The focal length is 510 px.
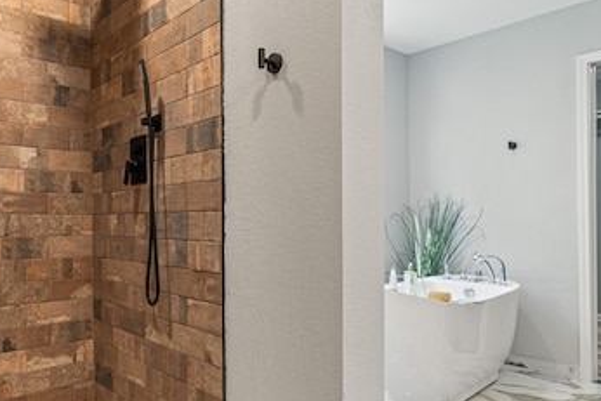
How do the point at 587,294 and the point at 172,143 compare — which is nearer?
the point at 172,143

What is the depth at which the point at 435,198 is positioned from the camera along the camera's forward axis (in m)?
4.63

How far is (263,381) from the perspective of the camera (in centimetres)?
156

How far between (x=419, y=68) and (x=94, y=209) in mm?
3362

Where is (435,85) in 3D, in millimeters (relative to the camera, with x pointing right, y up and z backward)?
(1165, 1007, -4680)

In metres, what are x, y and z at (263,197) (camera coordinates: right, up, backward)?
(-0.12, 0.01, -1.58)

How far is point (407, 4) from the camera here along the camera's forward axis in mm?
3792

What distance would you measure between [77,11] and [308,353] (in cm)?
212

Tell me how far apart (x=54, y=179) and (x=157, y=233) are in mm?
783

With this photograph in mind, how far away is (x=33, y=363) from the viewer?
2.28 m

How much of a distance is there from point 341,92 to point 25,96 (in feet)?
5.65

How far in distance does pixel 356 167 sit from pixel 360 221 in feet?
0.49

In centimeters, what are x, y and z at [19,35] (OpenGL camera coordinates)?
(-134, 78, -231)

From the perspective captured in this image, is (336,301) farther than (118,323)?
No

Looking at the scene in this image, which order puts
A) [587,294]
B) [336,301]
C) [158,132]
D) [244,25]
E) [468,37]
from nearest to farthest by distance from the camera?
[336,301], [244,25], [158,132], [587,294], [468,37]

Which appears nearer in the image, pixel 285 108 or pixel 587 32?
pixel 285 108

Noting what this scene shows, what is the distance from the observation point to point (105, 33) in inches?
95.1

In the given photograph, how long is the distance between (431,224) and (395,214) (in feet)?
1.26

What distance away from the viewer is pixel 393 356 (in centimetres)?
289

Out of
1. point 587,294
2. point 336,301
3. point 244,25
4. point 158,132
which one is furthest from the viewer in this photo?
point 587,294

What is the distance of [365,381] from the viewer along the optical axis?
141 centimetres

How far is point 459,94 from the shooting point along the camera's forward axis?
4511 millimetres

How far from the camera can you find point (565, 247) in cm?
386
